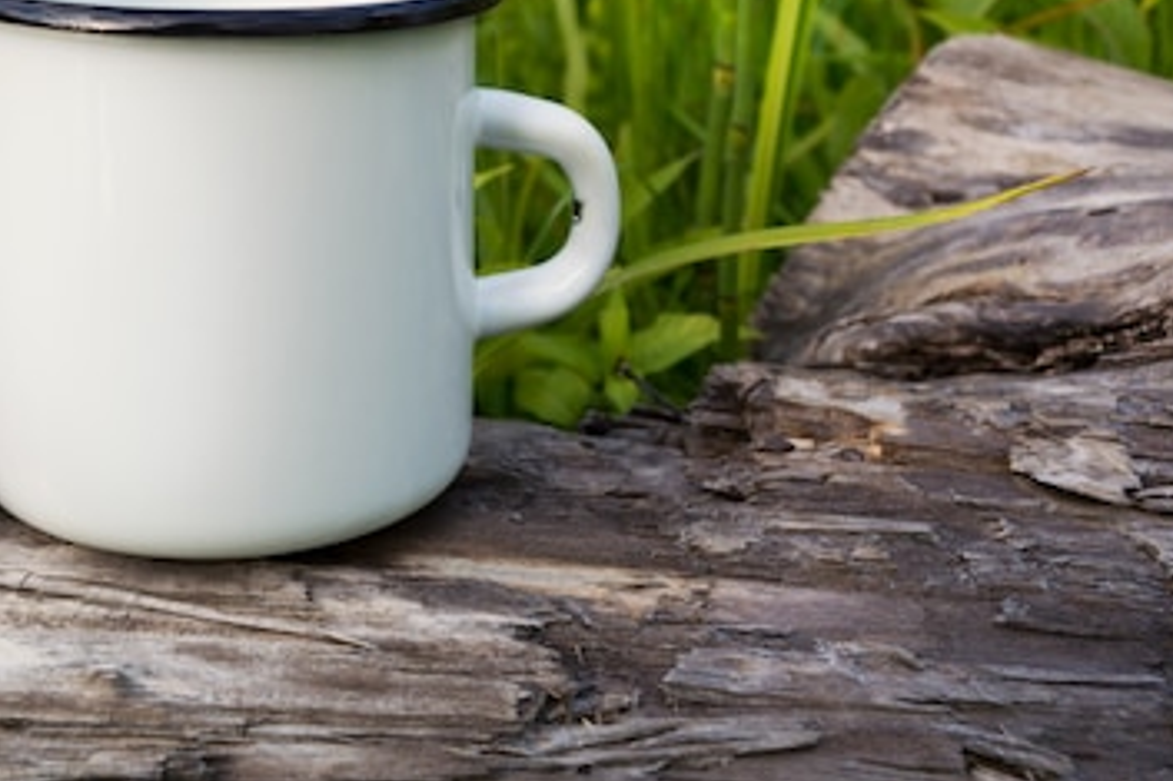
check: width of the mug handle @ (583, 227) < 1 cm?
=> nope
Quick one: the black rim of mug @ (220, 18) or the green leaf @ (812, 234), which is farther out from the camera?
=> green leaf
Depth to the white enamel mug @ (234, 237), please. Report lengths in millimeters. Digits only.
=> 403
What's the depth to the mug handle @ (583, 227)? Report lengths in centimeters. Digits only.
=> 45.1
